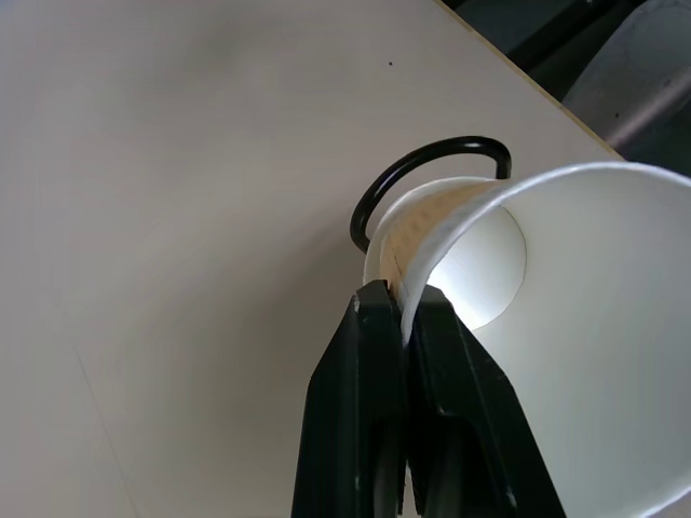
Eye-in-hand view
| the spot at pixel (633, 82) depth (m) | 0.451 |
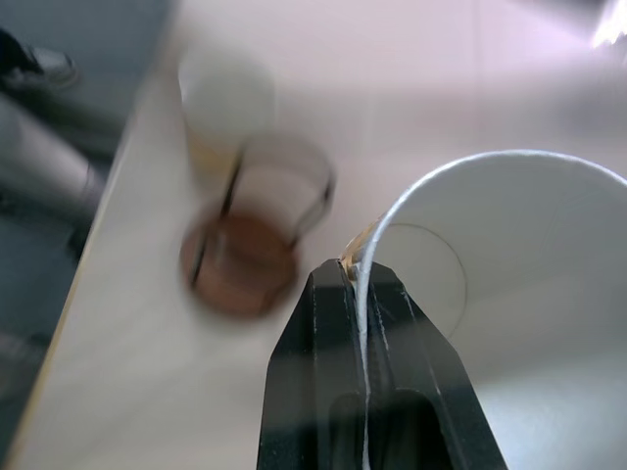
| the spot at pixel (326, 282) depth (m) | 0.077 |
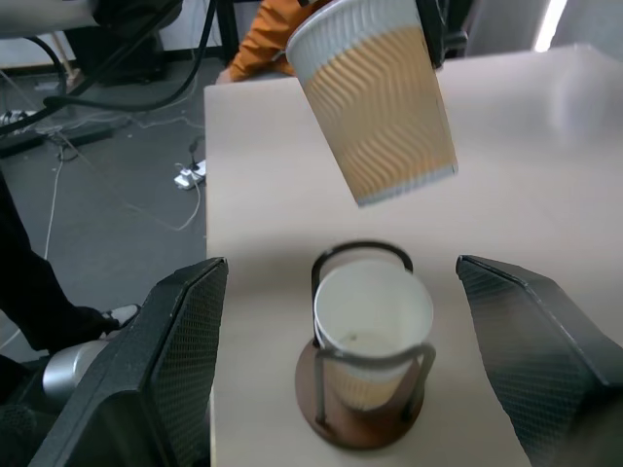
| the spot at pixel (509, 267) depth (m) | 0.086 |
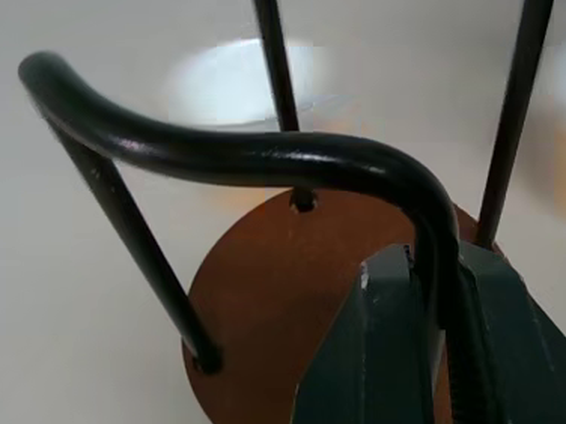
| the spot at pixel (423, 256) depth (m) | 0.078 |
